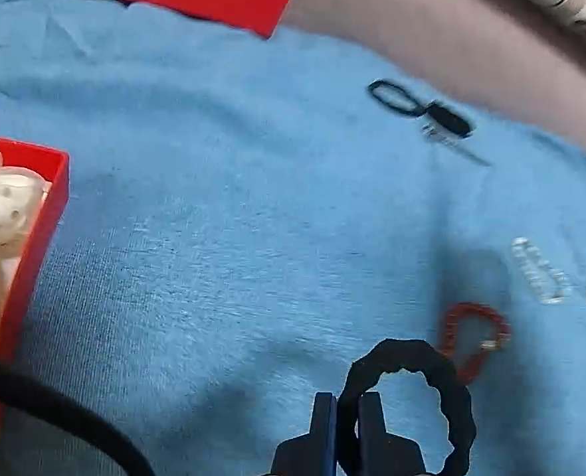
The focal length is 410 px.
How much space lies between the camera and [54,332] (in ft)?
0.489

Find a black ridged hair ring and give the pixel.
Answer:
(461, 406)

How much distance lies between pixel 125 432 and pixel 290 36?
0.410 meters

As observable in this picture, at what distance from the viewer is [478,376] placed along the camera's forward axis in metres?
0.214

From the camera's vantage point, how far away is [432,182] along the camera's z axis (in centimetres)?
31.2

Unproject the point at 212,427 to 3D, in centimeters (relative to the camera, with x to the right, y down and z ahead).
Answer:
(-3.4, 7.4, 14.9)

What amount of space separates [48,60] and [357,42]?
366 millimetres

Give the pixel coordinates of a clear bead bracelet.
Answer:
[541,270]

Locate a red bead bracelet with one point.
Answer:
(474, 330)

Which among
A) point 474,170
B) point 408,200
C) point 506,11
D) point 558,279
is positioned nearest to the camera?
point 408,200

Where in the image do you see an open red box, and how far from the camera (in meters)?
(45, 227), 0.160 meters

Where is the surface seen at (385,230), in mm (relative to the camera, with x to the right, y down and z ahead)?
(57, -5, 253)

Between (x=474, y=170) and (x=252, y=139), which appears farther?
(x=474, y=170)

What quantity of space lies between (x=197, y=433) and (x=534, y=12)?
0.605 meters

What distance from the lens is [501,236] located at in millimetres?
310

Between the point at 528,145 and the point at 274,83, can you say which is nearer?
the point at 274,83

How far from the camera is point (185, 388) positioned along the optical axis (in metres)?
0.155

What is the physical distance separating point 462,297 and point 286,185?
0.436ft

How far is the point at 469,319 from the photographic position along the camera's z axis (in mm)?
237

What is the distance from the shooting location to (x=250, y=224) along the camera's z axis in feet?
0.719

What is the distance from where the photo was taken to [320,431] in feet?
0.303

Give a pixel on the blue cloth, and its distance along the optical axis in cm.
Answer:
[218, 253], 20.1 cm
